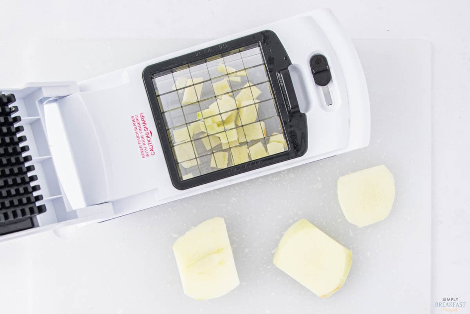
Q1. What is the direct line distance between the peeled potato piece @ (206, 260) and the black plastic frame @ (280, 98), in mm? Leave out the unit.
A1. 151

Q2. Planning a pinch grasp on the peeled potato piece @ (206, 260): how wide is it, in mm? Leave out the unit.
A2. 48

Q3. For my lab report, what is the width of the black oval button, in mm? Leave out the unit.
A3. 14

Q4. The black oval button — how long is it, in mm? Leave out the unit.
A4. 25

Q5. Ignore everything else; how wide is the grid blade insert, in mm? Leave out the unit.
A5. 95

